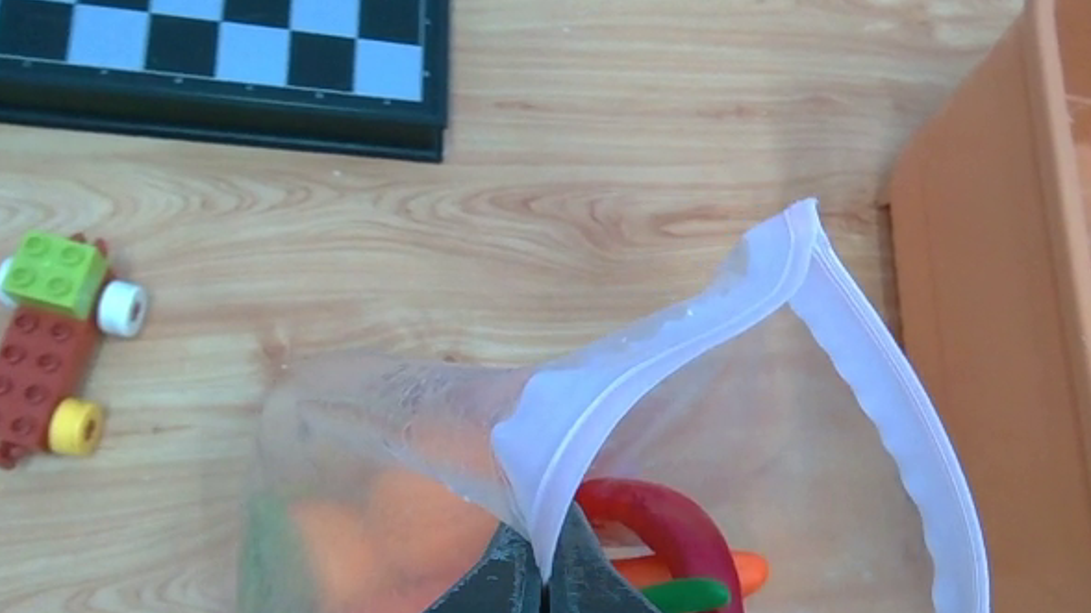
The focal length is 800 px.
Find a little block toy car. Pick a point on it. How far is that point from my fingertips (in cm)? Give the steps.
Where the fingertips would meet: pixel (546, 516), depth ≈ 14.9 cm
Little block toy car: pixel (17, 406), depth ≈ 36.6 cm
Forward = object depth - fingertip depth = 36.6 - 14.9 = 21.7 cm
Right of the fingertips ≈ -24.6 cm
Down from the fingertips ≈ -2.5 cm
Straight-line distance = √(forward² + right² + down²) = √(21.7² + (-24.6)² + (-2.5)²) = 32.9 cm
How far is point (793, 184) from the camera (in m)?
0.52
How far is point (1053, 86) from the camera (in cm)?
36.1
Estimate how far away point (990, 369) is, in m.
0.40
